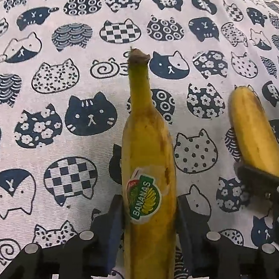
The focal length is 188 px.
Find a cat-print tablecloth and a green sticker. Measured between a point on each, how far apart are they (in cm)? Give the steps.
Cat-print tablecloth: at (57, 98), depth ~ 13.4 cm
Green sticker: at (146, 199), depth ~ 9.9 cm
Offset in the image plane ~ 9.9 cm
Depth offset = 13.4 - 9.9 = 3.5 cm
Distance = sqrt(offset in the image plane**2 + depth offset**2) = sqrt(9.9**2 + 3.5**2) = 10.5 cm
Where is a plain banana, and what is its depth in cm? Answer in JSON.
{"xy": [256, 135], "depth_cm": 13.7}
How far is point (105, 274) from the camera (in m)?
0.066
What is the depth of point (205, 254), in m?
0.070
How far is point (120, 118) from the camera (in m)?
0.146
